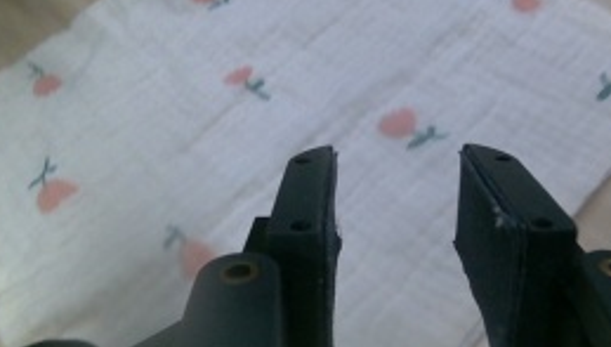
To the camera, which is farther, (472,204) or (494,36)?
(494,36)

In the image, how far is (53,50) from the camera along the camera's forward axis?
0.288 m

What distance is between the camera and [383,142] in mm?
213

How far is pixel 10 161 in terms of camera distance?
0.249m

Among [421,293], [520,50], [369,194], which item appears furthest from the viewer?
[520,50]

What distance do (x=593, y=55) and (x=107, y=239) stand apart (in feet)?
0.726

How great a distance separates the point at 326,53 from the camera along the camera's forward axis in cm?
24.7

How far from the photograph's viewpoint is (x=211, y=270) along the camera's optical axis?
0.243ft

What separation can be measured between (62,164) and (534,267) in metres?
0.222

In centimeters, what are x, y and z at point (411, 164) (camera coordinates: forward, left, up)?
(20.5, -4.3, 0.4)

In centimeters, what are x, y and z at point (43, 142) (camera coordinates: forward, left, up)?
(25.1, 12.2, 1.5)

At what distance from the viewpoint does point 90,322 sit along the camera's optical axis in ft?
0.645

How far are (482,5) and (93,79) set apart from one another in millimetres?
199

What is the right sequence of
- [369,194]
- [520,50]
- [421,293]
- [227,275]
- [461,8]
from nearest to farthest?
[227,275], [421,293], [369,194], [520,50], [461,8]

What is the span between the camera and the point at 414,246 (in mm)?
186

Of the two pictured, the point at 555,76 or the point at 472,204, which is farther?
the point at 555,76

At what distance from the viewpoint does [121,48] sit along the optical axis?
0.278 meters

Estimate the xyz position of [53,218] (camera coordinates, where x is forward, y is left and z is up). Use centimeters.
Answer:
(22.6, 10.5, -1.9)

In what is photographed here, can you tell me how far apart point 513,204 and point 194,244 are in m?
0.150

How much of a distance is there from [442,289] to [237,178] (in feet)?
0.311

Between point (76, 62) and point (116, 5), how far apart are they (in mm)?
44

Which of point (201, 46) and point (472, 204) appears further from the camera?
point (201, 46)

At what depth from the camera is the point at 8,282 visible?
0.213 metres
